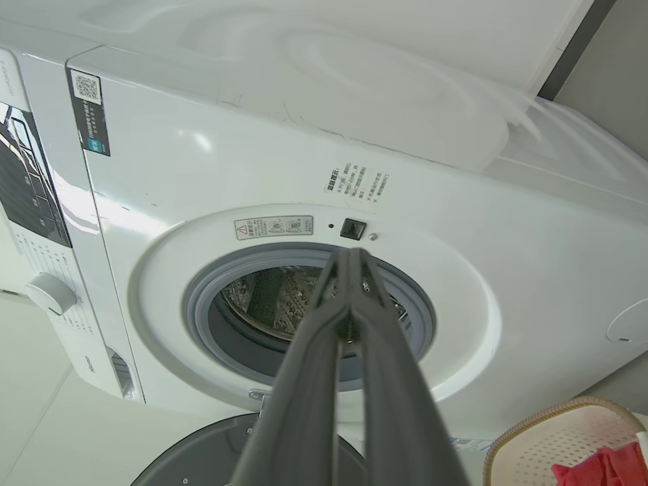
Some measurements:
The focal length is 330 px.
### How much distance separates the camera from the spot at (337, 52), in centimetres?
47.8 cm

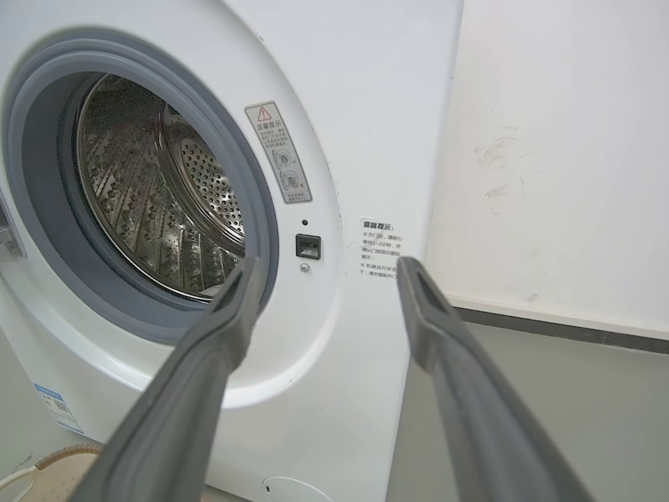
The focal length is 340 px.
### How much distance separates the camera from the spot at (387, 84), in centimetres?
21.6 cm

